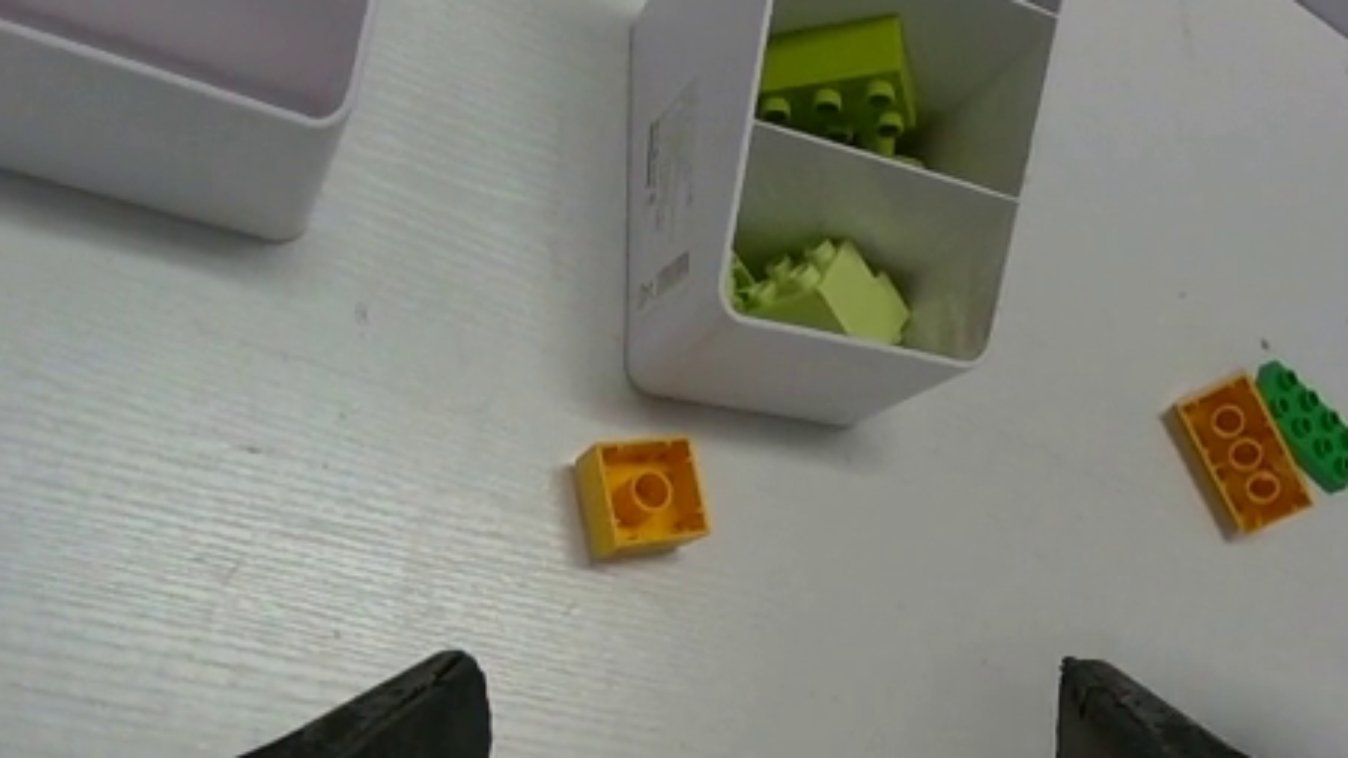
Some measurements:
Imagine arms parked at each side of the frame. Which arm, left or right, would need to stretch less to reach the white tray at [132, 1]? Answer: left
If you were aiming the camera, would you swing it left or right to put the small green lego at [1319, 437] dead centre? Answer: right
